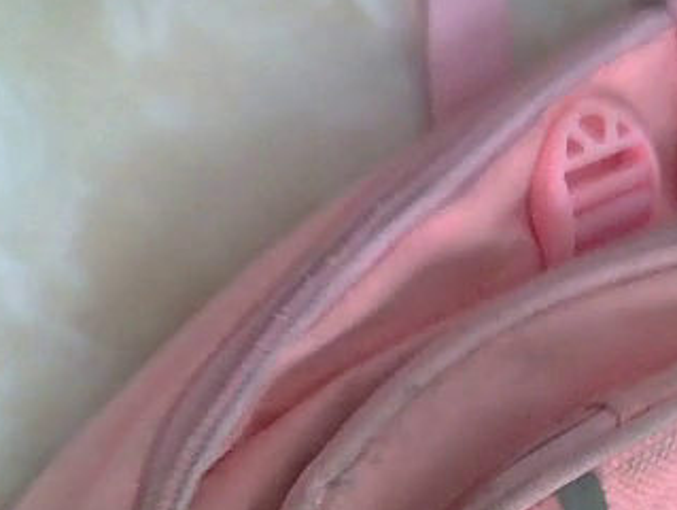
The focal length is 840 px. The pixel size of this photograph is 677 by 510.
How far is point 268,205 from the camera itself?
189mm

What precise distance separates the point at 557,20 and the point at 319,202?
79 mm

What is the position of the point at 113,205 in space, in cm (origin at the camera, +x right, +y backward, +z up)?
(-4.7, -17.6, 1.0)

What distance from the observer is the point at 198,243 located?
0.184 meters

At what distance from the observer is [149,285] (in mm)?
182

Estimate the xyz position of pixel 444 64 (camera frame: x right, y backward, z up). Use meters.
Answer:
(0.026, -0.202, 0.046)

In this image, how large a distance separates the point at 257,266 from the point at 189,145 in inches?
1.17

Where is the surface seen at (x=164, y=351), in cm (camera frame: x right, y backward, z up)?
(-3.7, -17.7, -2.0)

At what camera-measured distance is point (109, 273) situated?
178 millimetres

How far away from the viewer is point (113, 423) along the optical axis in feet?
0.557

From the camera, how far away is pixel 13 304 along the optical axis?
171 millimetres

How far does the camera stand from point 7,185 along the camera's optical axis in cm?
16.7

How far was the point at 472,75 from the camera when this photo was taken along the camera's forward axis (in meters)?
0.205

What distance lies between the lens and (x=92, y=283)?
177 mm
